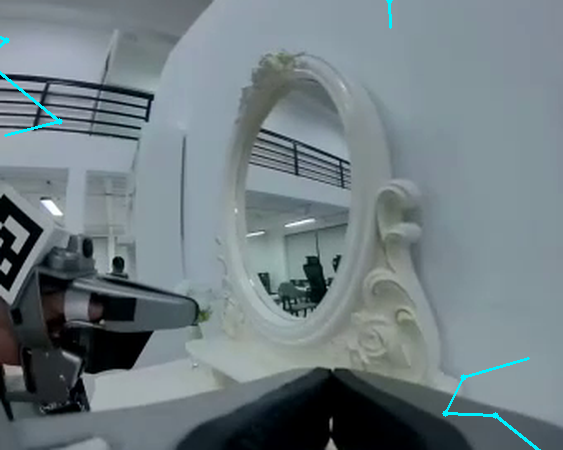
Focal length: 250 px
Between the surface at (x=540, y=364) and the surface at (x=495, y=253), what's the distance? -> about 163 mm
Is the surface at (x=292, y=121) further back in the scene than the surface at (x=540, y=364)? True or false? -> true
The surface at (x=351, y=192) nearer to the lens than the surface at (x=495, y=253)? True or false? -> false
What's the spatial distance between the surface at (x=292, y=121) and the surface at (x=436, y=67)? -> about 379 mm
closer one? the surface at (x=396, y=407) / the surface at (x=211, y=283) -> the surface at (x=396, y=407)
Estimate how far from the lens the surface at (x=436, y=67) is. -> about 323 mm
